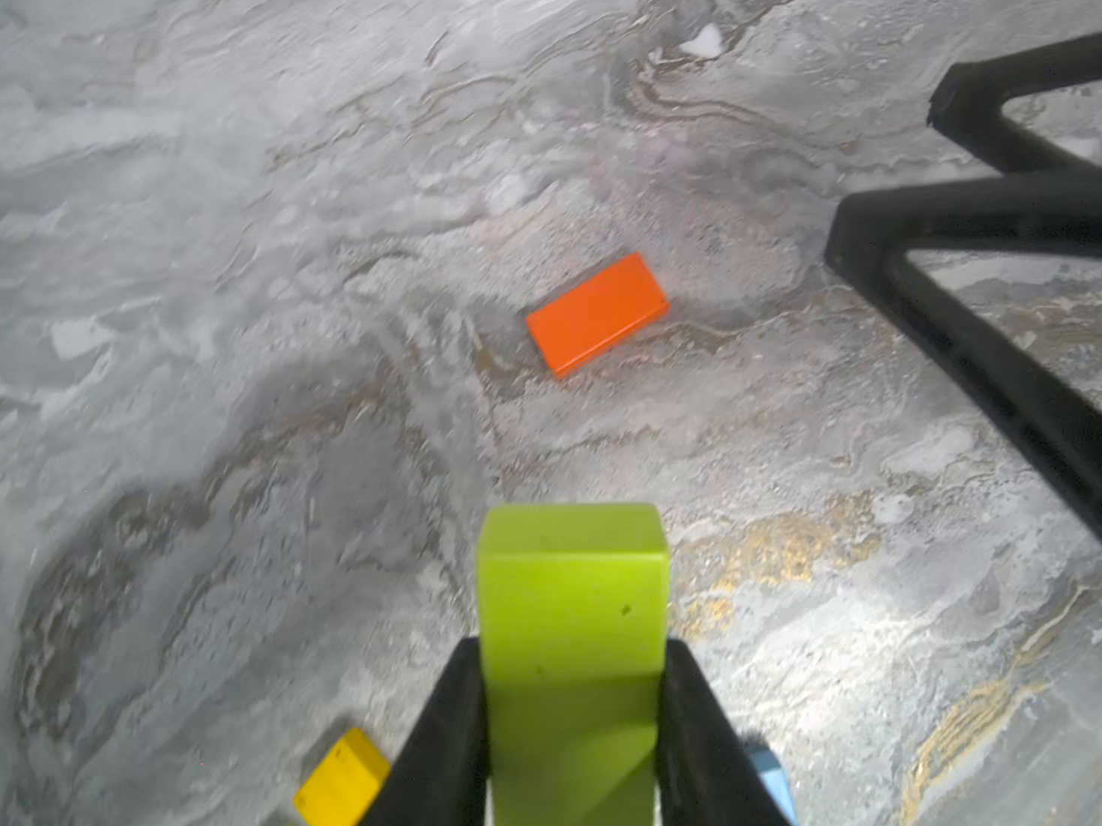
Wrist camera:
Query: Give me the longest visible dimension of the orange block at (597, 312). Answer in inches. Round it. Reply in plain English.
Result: Looks like 2 inches.
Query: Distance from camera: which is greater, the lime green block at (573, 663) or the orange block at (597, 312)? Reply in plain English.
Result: The orange block is more distant.
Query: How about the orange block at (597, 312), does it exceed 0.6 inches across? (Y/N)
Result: Y
